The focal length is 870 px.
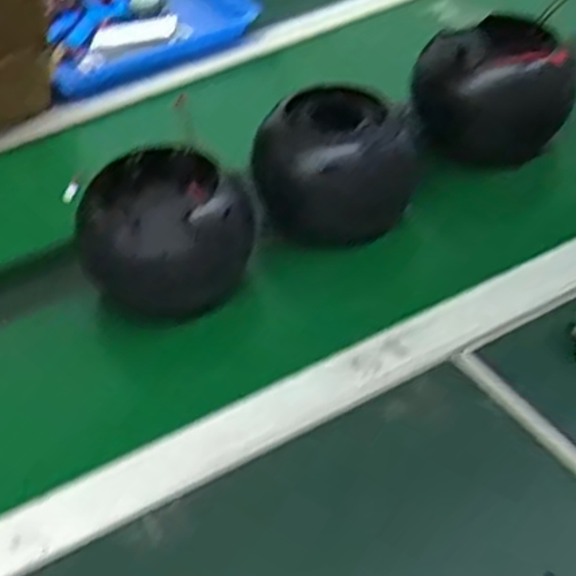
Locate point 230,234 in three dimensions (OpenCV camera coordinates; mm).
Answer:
(-42, -38, 626)

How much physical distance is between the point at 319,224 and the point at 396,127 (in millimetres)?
95

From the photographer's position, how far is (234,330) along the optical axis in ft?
2.358

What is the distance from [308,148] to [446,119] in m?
0.135

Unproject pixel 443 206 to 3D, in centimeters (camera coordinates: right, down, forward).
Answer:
(13.0, -6.9, 76.2)

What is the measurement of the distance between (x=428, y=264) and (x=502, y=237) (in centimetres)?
6.8

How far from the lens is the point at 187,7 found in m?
1.018

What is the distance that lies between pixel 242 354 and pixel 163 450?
19.0 cm

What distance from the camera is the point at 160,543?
1.691 ft

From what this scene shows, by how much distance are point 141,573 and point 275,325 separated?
263mm

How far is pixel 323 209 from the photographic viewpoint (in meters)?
0.679

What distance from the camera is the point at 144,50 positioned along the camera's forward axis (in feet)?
3.099

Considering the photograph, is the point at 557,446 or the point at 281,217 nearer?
the point at 557,446

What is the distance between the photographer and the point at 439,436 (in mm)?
553

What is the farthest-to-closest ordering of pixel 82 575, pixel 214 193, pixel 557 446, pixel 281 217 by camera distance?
pixel 281 217 > pixel 214 193 > pixel 557 446 > pixel 82 575

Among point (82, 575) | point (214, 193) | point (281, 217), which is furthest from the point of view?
point (281, 217)

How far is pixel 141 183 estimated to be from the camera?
64.6cm

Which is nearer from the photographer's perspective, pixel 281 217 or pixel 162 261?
pixel 162 261

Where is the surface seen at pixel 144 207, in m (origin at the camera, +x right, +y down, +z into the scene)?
(-0.104, -0.058, 0.620)

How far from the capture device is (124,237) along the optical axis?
60.0 centimetres

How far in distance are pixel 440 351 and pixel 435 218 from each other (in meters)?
0.188

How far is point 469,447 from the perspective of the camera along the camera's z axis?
549 millimetres
